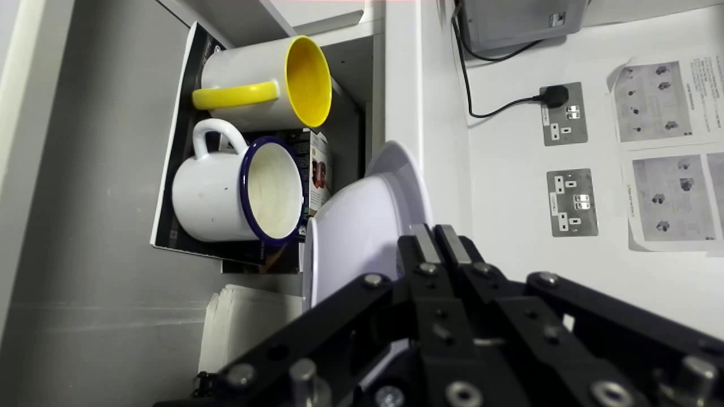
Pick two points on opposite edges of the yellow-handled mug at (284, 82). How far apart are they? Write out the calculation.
Actual size: about 12.2 cm
Endpoints: (202, 87), (330, 80)
Size in pixels = sqrt((330 - 202)^2 + (87 - 80)^2) = 128 px
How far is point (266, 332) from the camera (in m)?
0.405
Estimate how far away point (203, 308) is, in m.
0.353
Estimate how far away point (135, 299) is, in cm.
28.9
